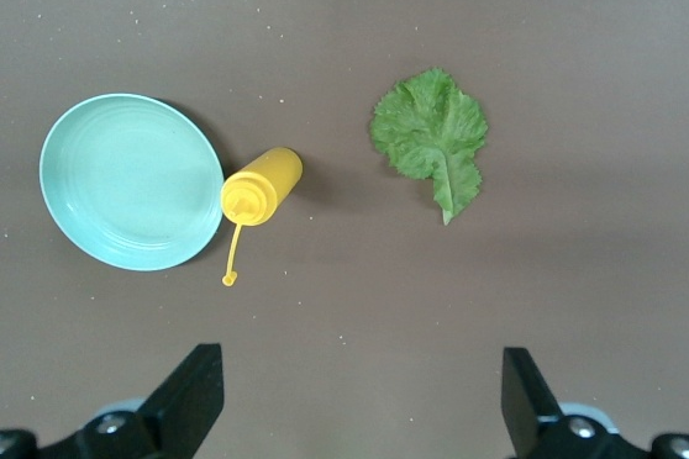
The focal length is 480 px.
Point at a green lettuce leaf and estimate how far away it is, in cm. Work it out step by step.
Position in the image: (429, 126)
Opposite edges: (393, 89), (479, 182)
Size in the image = sqrt((479 - 393)^2 + (182 - 89)^2) = 127 px
True size ≈ 14.2 cm
Depth = focal length * true size / size in the image = 480 * 14.2 / 127 = 53.7 cm
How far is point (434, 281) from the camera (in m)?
0.57
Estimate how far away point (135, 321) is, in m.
0.58
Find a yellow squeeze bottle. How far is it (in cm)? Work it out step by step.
Position in the image: (253, 191)
Opposite edges: (221, 194), (264, 221)
Size in the image = sqrt((264 - 221)^2 + (221 - 194)^2) = 51 px
True size ≈ 4.1 cm
Depth = focal length * true size / size in the image = 480 * 4.1 / 51 = 38.6 cm
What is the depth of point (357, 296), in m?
0.58
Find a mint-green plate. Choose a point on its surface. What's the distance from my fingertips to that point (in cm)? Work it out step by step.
Where the fingertips would meet: pixel (366, 358), depth ≈ 16.4 cm
Mint-green plate: pixel (130, 173), depth ≈ 53.0 cm
Ahead = object depth - fingertip depth = 53.0 - 16.4 = 36.6 cm
Right of the fingertips ≈ -28.9 cm
Down from the fingertips ≈ -7.3 cm
Straight-line distance = sqrt(ahead^2 + right^2 + down^2) = sqrt(36.6^2 + (-28.9)^2 + (-7.3)^2) = 47.2 cm
